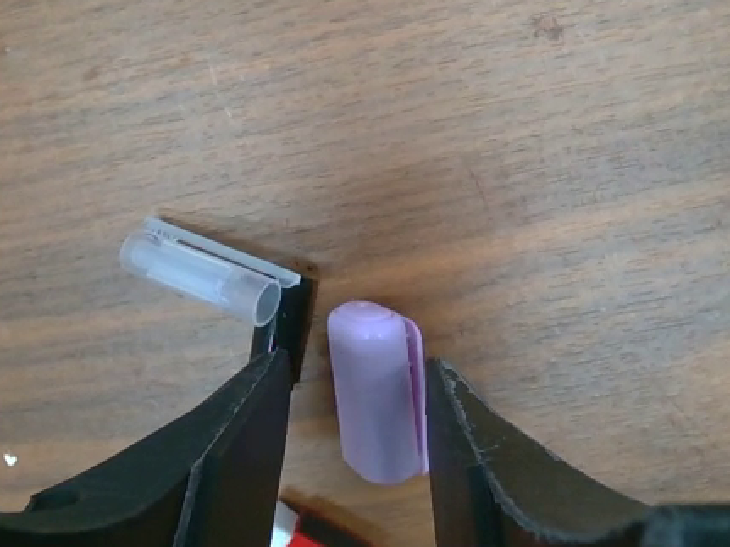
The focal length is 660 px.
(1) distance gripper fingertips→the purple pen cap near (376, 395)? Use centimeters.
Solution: About 1.0 centimetres straight-line.
